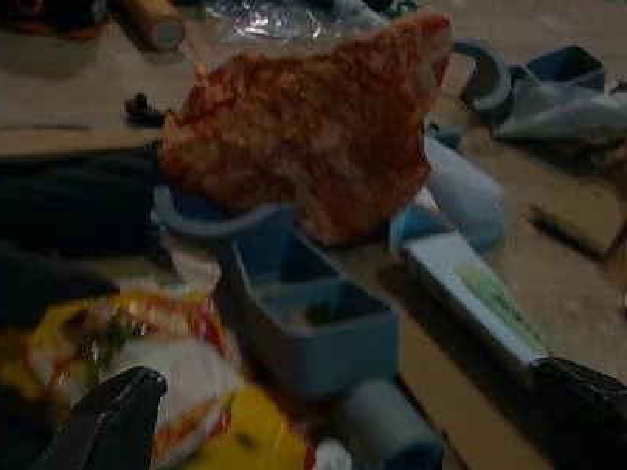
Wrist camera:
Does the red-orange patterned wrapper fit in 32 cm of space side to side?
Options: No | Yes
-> Yes
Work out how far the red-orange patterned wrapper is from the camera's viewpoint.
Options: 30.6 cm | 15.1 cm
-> 30.6 cm
